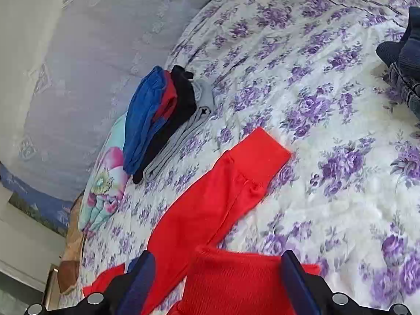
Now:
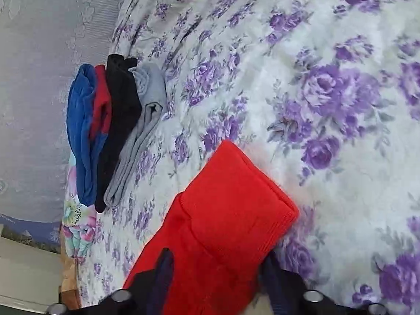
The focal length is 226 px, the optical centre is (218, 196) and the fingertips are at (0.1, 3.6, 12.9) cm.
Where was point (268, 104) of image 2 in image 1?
[282, 112]
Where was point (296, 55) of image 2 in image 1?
[300, 90]
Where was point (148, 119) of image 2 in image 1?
[198, 118]
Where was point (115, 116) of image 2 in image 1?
[176, 109]
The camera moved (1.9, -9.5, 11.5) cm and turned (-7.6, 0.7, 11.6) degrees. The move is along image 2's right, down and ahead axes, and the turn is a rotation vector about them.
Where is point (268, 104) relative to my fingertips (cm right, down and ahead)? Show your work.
Same point in image 1: (282, 112)
Lens distortion: too large to triangulate
Depth ≈ 13.0 cm
Right of the camera ≈ 3.1 cm
Down from the camera ≈ -5.7 cm
Offset = (right, down, depth) - fingertips = (3.1, -5.7, 13.0) - (0.1, 3.6, 12.9) = (3.0, -9.3, 0.1) cm
If I closed now, would that point be between the fingertips? no
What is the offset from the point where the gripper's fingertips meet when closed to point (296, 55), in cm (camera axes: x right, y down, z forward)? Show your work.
Same point in image 1: (300, 90)
Lens distortion: large, but it mostly cancels out here
With the camera's turn undone = (300, 90) rotated by (7.6, -0.7, -11.6) degrees = (276, 36)
Disparity in x = 276 - 296 = -20 px
Pixels from centre = 276 - 218 = 58 px
Depth = (focal length × move right - pixels from centre × move ahead) / disparity = (226 × 1.9 - 58 × 11.5) / (-20) = (429.4 - 667) / (-20) = -237.6 / (-20) = 11.9 cm
Right of the camera ≈ 5.0 cm
Down from the camera ≈ -9.1 cm
Offset = (right, down, depth) - fingertips = (5.0, -9.1, 11.9) - (0.1, 3.6, 12.9) = (4.9, -12.7, -1.0) cm
If I closed now, would that point be between the fingertips? no
